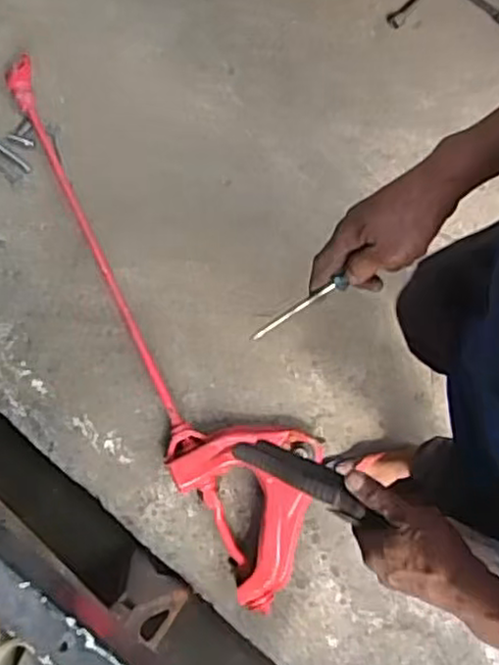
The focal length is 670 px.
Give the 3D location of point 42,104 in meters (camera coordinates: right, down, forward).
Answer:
(-0.458, -0.507, 1.478)

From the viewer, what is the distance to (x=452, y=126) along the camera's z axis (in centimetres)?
145.3

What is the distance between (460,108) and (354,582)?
102.3 cm

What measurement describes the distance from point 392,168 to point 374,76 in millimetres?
228

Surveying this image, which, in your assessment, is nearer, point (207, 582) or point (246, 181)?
point (207, 582)

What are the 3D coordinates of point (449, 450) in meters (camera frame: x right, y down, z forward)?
(0.349, 0.203, 1.180)

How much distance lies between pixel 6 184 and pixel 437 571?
1.273 meters

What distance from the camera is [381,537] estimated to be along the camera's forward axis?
0.582 meters

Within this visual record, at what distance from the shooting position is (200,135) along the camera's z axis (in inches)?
58.40

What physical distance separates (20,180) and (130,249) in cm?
29.4

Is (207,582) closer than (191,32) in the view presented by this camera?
Yes

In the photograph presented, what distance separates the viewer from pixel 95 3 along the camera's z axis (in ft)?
5.020

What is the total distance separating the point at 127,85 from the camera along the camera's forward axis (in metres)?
1.515

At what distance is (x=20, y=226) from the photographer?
1463 millimetres

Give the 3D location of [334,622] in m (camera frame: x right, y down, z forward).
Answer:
(0.160, 0.537, 1.298)

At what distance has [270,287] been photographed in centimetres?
142.6

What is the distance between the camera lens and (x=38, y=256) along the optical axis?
1451 mm

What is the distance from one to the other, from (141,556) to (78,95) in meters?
1.006

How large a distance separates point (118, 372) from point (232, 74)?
71.1 centimetres

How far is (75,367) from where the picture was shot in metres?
1.410
